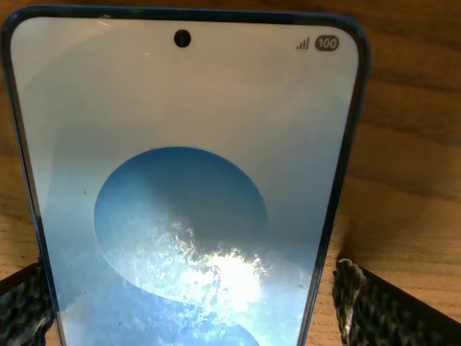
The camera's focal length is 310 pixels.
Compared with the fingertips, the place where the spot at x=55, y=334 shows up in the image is lower.
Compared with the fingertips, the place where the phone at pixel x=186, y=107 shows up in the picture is higher.
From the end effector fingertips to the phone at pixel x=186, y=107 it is 5.4 cm.
